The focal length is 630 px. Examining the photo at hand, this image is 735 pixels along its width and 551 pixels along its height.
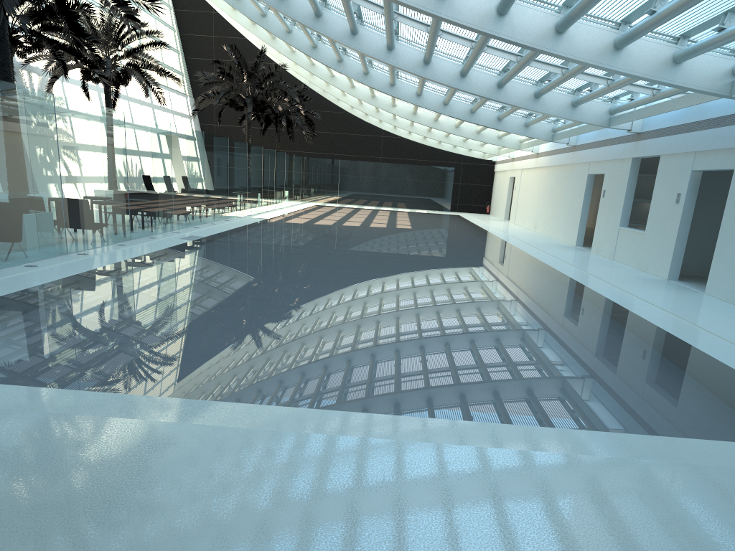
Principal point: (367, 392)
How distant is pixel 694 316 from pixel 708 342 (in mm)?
1814

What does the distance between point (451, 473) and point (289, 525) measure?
3.72 ft

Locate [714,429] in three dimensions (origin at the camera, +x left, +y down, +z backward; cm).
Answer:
(-275, 30, -496)

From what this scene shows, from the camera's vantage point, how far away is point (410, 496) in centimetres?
347

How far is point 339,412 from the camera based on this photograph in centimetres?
475

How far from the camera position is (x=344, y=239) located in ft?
59.4

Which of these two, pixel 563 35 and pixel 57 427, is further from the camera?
pixel 563 35

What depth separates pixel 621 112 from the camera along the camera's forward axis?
1562cm

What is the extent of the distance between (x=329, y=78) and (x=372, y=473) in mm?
26888

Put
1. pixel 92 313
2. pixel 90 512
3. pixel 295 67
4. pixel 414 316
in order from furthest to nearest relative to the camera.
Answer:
1. pixel 295 67
2. pixel 414 316
3. pixel 92 313
4. pixel 90 512

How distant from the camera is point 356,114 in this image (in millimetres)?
38273

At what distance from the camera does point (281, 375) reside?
554 centimetres

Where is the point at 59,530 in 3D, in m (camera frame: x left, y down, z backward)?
(1.44, 0.65, -2.93)

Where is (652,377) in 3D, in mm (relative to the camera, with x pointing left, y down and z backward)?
(-2861, -142, -6275)

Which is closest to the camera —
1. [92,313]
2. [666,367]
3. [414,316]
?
[666,367]

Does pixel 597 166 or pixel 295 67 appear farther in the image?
pixel 295 67

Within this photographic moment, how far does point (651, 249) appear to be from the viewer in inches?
574

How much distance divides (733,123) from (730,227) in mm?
1930

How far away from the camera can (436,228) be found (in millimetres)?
25016

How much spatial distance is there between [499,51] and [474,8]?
3280 mm

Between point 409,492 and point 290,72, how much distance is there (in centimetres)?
3982

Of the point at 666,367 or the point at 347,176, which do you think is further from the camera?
the point at 347,176

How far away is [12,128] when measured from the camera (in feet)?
30.9
